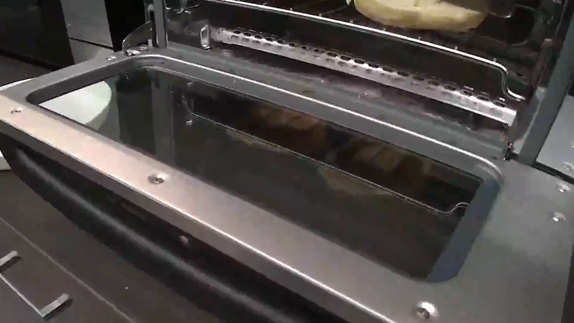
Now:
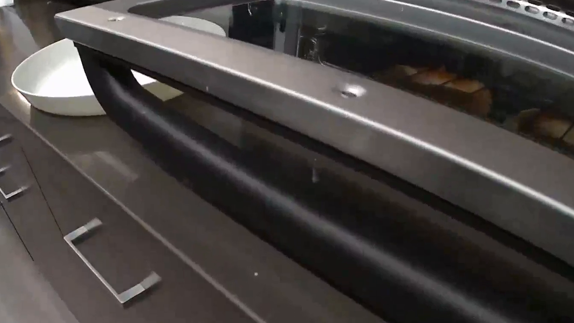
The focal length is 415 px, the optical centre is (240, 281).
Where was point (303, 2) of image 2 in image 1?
[168, 70]
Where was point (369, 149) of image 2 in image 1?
[166, 216]
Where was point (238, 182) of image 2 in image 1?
[110, 226]
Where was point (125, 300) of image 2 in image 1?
[45, 314]
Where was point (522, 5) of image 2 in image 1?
[337, 61]
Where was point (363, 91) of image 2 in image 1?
[166, 178]
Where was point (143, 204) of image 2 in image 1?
[48, 243]
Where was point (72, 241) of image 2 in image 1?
out of view
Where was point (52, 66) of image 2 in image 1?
out of view
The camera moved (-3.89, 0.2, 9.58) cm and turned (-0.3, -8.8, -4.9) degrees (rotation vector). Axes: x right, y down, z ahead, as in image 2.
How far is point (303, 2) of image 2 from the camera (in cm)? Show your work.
Match in image 1: (168, 70)
Lens distortion: too large to triangulate
Estimated depth ≈ 28.6 cm
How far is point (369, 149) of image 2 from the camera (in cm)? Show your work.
Match in image 1: (166, 216)
Lens distortion: small
Without the rotation = (166, 216) rotated by (0.3, 8.8, 4.9) degrees = (236, 211)
Parallax in x = 236 − 369 = -133 px
Pixels from centre = 236 − 240 = -4 px
Depth = (focal length × move right − pixels from centre × move ahead) ÷ parallax = (415 × (-3.89) − (-4) × 9.58) ÷ (-133) = (-1614.35 − (-38.32)) ÷ (-133) = -1576.03 ÷ (-133) = 11.8 cm
